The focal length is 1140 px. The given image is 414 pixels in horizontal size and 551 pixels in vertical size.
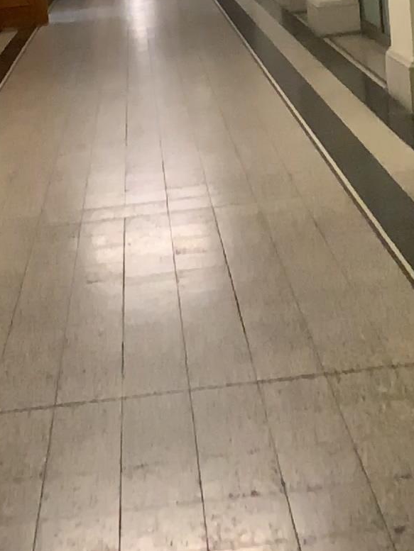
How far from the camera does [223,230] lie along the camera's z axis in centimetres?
479

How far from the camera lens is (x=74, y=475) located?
3003mm

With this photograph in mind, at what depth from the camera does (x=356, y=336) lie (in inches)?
144

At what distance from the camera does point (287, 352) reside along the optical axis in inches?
142

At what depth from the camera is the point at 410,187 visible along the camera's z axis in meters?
4.99

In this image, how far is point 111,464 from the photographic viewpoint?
120 inches

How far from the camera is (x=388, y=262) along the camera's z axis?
4232mm
